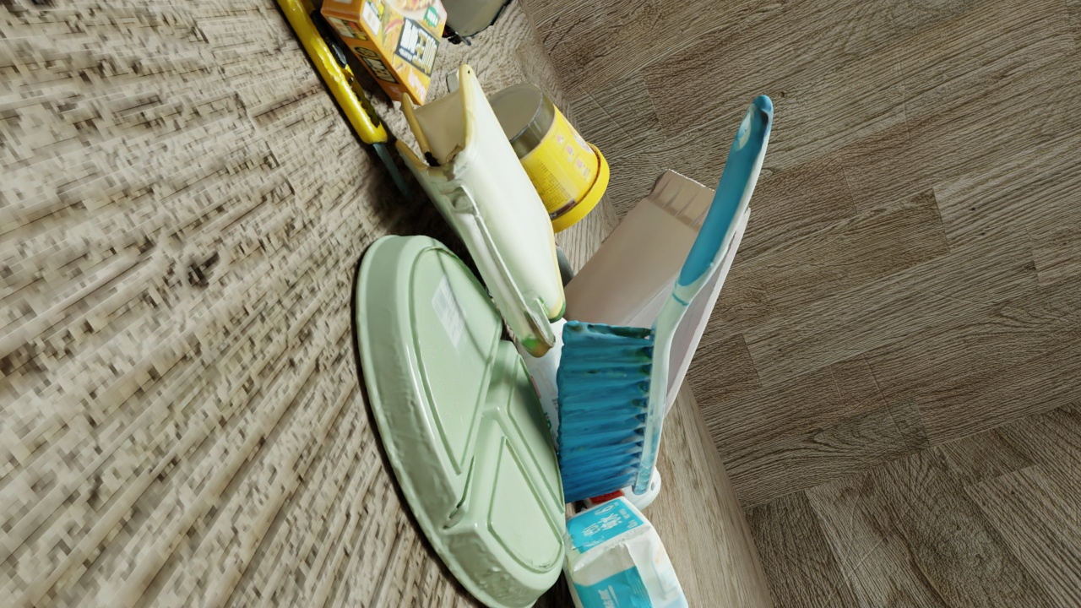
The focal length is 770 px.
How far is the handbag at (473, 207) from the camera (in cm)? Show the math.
Opposite edges: (405, 96), (542, 356)
Physical span ~ 19.8 cm
Span in pixels = sqrt((542 - 405)**2 + (356 - 96)**2) = 294 px
Distance = focal length * physical span / span in pixels = 770 * 19.8 / 294 = 51.9 cm
